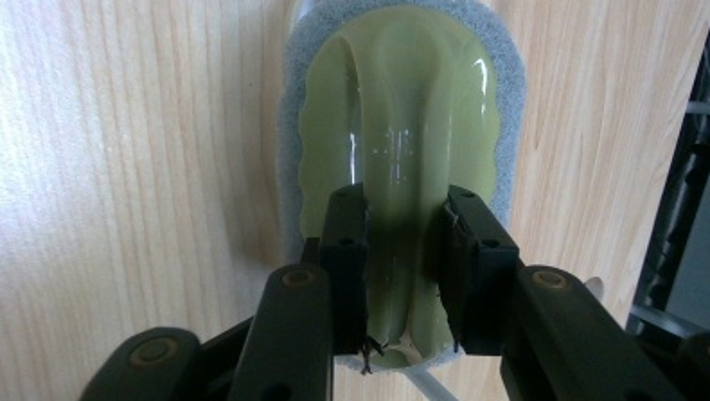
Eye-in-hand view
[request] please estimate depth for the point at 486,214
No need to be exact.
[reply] Approx. 9 centimetres
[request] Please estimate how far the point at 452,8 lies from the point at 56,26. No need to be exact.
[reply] Approx. 12 centimetres
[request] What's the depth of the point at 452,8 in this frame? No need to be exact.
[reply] Approx. 10 centimetres
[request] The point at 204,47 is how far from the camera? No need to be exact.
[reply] Approx. 14 centimetres
